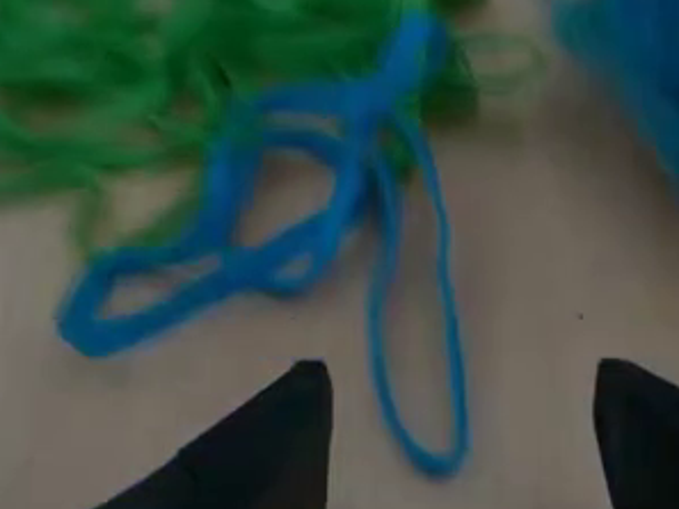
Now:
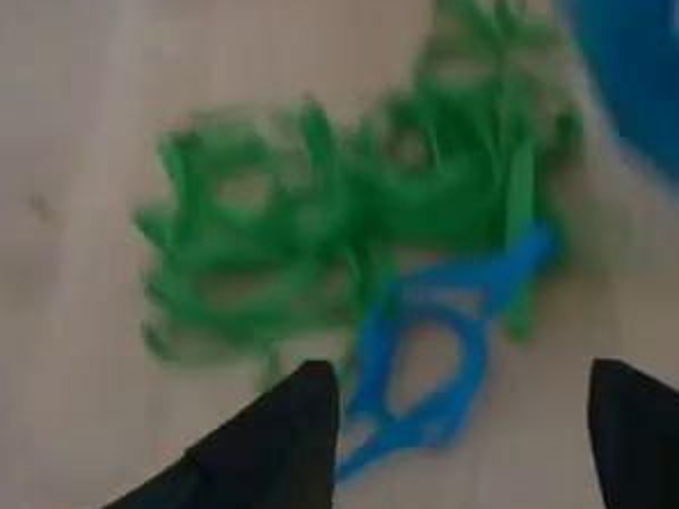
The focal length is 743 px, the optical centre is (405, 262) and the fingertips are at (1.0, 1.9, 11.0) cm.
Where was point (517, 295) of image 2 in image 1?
[404, 126]
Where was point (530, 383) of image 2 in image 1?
[414, 225]
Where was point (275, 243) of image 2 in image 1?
[115, 64]
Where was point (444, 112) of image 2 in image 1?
out of view
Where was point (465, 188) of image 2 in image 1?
[351, 13]
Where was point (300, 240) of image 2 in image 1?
[146, 63]
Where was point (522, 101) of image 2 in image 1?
out of view
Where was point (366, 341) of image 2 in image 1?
[217, 174]
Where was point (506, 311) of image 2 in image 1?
[389, 143]
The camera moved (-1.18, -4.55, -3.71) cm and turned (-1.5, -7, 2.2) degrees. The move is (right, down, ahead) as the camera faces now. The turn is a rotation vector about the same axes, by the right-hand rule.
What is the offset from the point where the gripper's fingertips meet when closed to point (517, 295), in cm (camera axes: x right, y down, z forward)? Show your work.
In image 1: (404, 126)
Lens distortion: small
Corrected for the turn = (404, 126) rotated by (1.5, 7, -2.2) degrees = (490, 103)
Disparity in y = 103 - 295 = -192 px
Pixels from centre = 103 - 262 = -159 px
Depth = (focal length * move down - pixels from centre * move ahead) / disparity = (743 * (-4.55) - (-159) * (-3.71)) / (-192) = (-3380.65 - 589.89) / (-192) = -3970.54 / (-192) = 20.7 cm
Right of the camera = (x - centre x) * depth / focal length = (517 - 405) * 20.7 / 743 = 3.1 cm
Down from the camera = (y - centre y) * depth / focal length = (295 - 262) * 20.7 / 743 = 0.9 cm
From the fingertips = (right, down, depth) - fingertips = (3.1, 0.9, 20.7) - (1.0, 1.9, 11.0) = (2.1, -1.0, 9.7) cm
Between the fingers? no
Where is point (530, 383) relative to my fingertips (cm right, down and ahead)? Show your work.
In image 1: (414, 225)
Lens distortion: small
Corrected for the turn = (414, 225) rotated by (1.5, 7, -2.2) degrees = (504, 203)
Disparity in y = 203 - 383 = -180 px
Pixels from centre = 203 - 262 = -59 px
Depth = (focal length * move down - pixels from centre * move ahead) / disparity = (743 * (-4.55) - (-59) * (-3.71)) / (-180) = (-3380.65 - 218.89) / (-180) = -3599.54 / (-180) = 20.0 cm
Right of the camera = (x - centre x) * depth / focal length = (530 - 405) * 20.0 / 743 = 3.4 cm
Down from the camera = (y - centre y) * depth / focal length = (383 - 262) * 20.0 / 743 = 3.3 cm
From the fingertips = (right, down, depth) - fingertips = (3.4, 3.3, 20.0) - (1.0, 1.9, 11.0) = (2.4, 1.4, 9.0) cm
Between the fingers? no
